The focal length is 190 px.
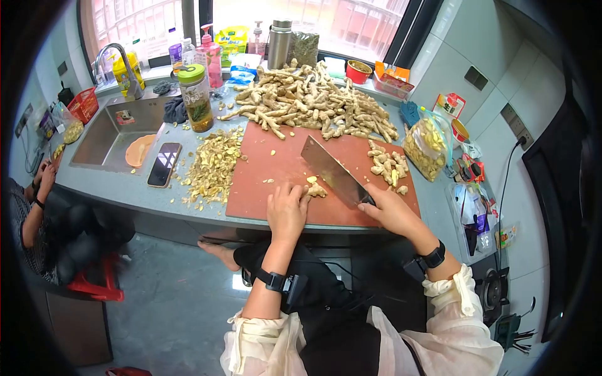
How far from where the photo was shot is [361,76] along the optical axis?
712 millimetres

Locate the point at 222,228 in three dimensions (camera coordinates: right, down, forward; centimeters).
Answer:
(-34.8, 19.5, 77.4)

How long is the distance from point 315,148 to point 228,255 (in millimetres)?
646

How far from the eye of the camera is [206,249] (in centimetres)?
78.2

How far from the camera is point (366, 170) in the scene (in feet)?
1.75

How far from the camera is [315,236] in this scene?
1341 mm

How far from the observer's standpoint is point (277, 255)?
1.177ft

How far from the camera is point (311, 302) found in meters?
0.47

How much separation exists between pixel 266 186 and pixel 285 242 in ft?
0.49

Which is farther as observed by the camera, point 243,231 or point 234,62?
point 243,231

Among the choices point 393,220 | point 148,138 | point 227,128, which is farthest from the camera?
point 148,138

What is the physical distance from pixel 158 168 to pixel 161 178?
0.04m

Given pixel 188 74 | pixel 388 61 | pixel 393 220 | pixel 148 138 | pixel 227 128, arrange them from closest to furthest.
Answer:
pixel 393 220 → pixel 188 74 → pixel 227 128 → pixel 148 138 → pixel 388 61

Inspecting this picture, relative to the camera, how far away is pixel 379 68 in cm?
74.7

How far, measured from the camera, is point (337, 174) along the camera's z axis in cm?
41.8

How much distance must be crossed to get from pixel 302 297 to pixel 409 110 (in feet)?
2.92

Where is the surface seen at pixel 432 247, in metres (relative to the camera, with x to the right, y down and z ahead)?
(0.244, 0.119, 0.285)

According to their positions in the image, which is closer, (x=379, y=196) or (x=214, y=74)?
(x=379, y=196)

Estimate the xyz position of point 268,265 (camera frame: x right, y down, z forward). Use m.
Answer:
(-0.066, 0.160, 0.348)

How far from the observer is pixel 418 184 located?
1.866ft

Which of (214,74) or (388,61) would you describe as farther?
(388,61)

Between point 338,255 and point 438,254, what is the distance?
99.8 cm

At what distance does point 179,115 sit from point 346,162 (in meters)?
0.55
